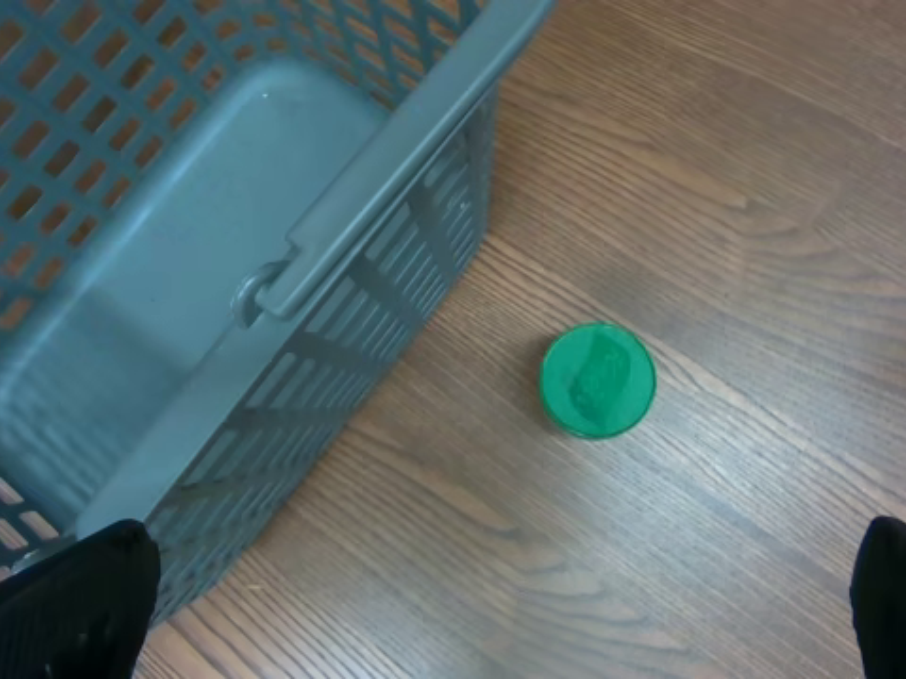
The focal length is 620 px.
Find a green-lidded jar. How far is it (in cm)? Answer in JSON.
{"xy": [599, 366], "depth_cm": 34.9}
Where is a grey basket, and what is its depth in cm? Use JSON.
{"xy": [184, 172], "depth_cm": 44.5}
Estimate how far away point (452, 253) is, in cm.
35.4
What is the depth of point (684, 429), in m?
0.417
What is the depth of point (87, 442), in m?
0.418
